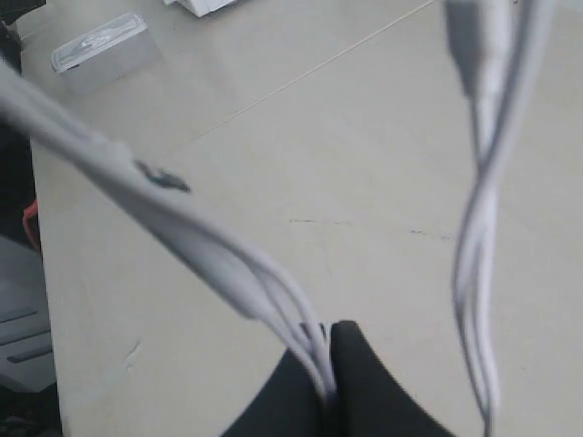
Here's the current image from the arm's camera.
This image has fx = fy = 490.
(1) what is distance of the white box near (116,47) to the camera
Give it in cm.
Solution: Approximately 91.4 centimetres.
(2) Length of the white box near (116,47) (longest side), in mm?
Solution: Approximately 173 millimetres.
